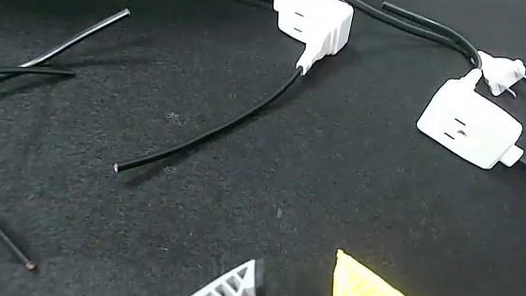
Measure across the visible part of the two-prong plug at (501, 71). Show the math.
Physical size: about 2.8 cm
Edge pixels: (485, 79), (523, 61)
Apparent size = sqrt((523 - 485)^2 + (79 - 61)^2) = 42 px
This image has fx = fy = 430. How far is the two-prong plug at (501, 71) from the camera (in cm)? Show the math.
Depth = focal length * physical size / apparent size = 430 * 2.8 / 42 = 28.7 cm
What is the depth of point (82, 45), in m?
0.270
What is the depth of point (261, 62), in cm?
28.0
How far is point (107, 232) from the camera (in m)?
0.196
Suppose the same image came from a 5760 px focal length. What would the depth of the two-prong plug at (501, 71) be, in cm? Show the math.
Depth = focal length * physical size / apparent size = 5760 * 2.8 / 42 = 384.0 cm
